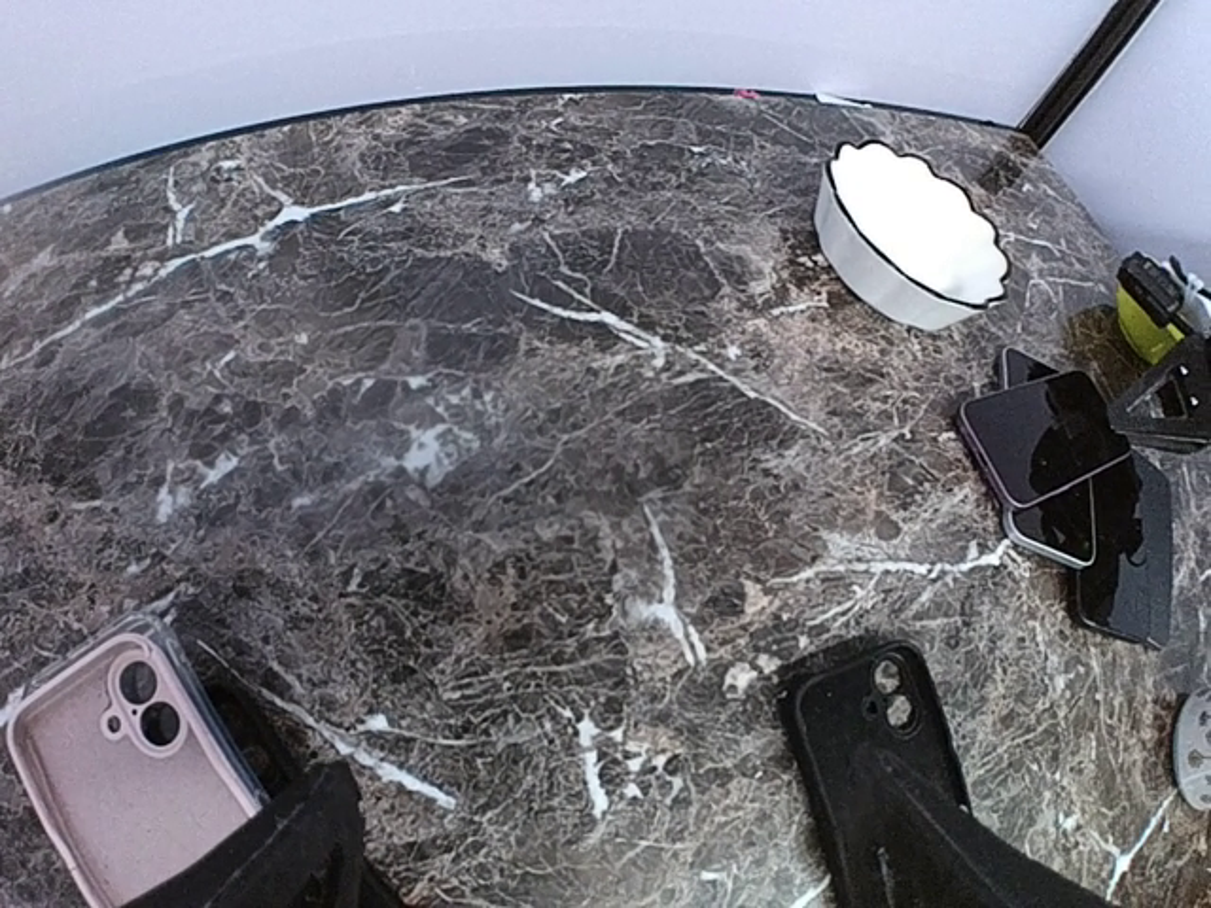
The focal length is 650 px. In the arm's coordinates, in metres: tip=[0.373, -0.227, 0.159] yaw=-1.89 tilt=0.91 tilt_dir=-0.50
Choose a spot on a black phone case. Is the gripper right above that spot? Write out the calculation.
Black phone case: at (835, 710)
Spot straight below the gripper: (518, 779)
Offset right in the picture ≈ 0.132 m
Offset up in the picture ≈ 0.021 m
Picture right, in the arm's axes = (cos(yaw), sin(yaw)) = (cos(-1.89), sin(-1.89)) = (-0.314, -0.949)
Picture up, in the arm's axes = (-sin(yaw), cos(yaw)) = (0.949, -0.314)
Move = offset right × picture right + offset up × picture up = 0.132 × (-0.314, -0.949) + 0.021 × (0.949, -0.314) = (-0.022, -0.132) m
Goal = tip + move = (0.373, -0.227) + (-0.022, -0.132) = (0.351, -0.359) m
Length of the move = √((-0.022)² + (-0.132)²) = 0.134 m
Lined up (within 0.02 m)? 0.134 ≥ 0.02, so no
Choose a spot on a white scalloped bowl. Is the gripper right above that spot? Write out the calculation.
White scalloped bowl: at (905, 241)
Spot straight below the gripper: (518, 779)
Offset right in the picture ≈ 0.240 m
Offset up in the picture ≈ 0.305 m
Picture right, in the arm's axes = (cos(yaw), sin(yaw)) = (cos(-1.89), sin(-1.89)) = (-0.314, -0.949)
Picture up, in the arm's axes = (-sin(yaw), cos(yaw)) = (0.949, -0.314)
Move = offset right × picture right + offset up × picture up = 0.240 × (-0.314, -0.949) + 0.305 × (0.949, -0.314) = (0.214, -0.324) m
Goal = tip + move = (0.373, -0.227) + (0.214, -0.324) = (0.587, -0.551) m
Length of the move = √(0.214² + (-0.324)²) = 0.388 m
Lined up (within 0.02 m)? 0.388 ≥ 0.02, so no
